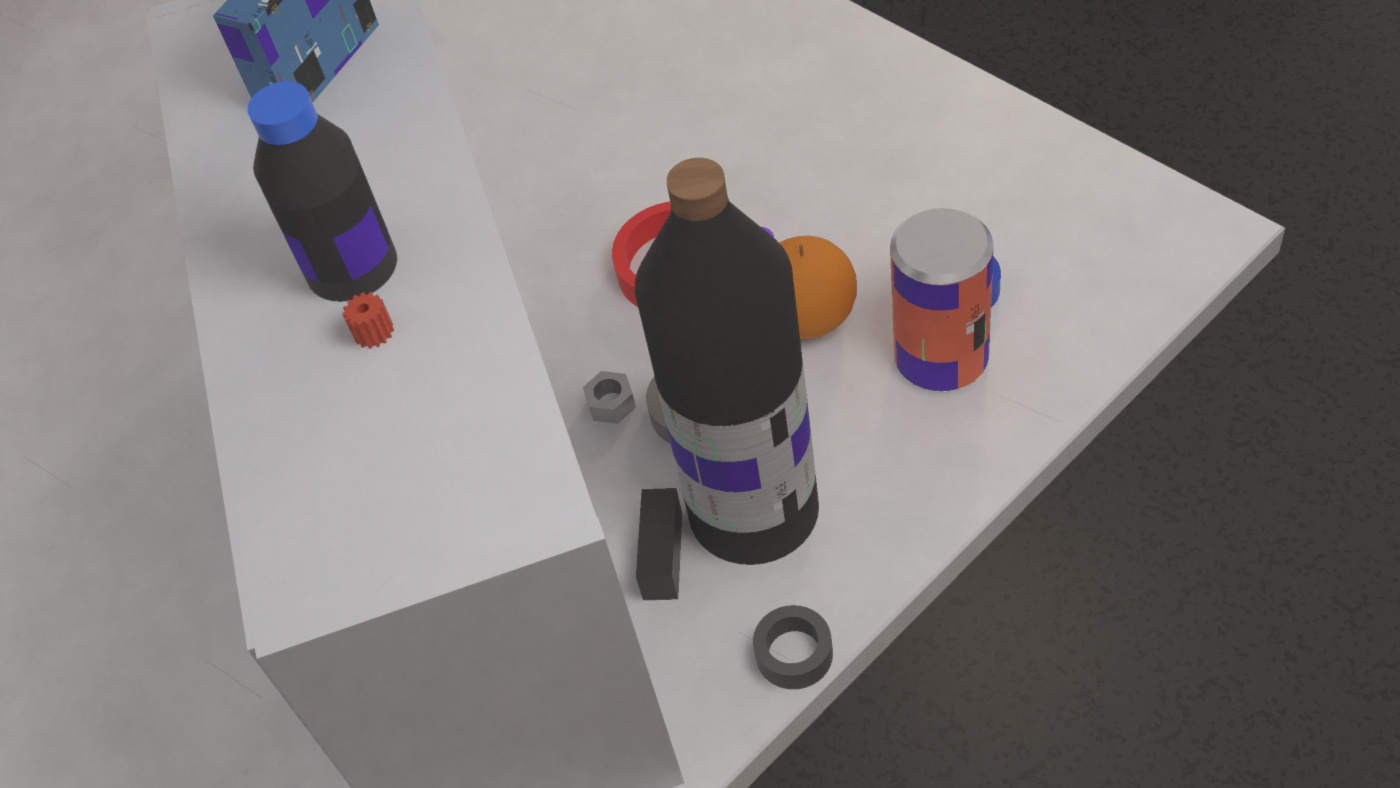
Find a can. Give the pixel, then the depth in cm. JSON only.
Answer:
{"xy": [941, 298], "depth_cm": 99.4}

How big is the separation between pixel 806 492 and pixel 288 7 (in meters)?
0.42

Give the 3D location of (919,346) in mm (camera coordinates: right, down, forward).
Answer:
(147, -32, 1040)

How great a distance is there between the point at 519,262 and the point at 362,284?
0.40 metres

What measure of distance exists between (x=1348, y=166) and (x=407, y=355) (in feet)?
5.85

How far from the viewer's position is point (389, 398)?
0.77 meters

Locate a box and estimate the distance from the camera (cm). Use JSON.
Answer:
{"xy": [293, 39], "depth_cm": 88.5}

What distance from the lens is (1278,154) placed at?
2.22 metres

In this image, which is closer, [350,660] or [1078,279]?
[350,660]

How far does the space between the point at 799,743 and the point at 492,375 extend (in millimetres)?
1095

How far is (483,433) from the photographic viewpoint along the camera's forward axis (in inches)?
29.66

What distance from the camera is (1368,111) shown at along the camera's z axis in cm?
224.8

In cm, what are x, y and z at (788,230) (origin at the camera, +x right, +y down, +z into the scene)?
(6.8, -12.5, 118.7)

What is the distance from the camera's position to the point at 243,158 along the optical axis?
2.939 ft

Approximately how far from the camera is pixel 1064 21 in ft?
8.02

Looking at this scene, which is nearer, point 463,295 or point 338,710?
point 338,710

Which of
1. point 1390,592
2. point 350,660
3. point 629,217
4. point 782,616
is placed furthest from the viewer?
point 1390,592

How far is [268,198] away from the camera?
0.77 meters

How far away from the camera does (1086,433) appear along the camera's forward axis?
3.462 ft
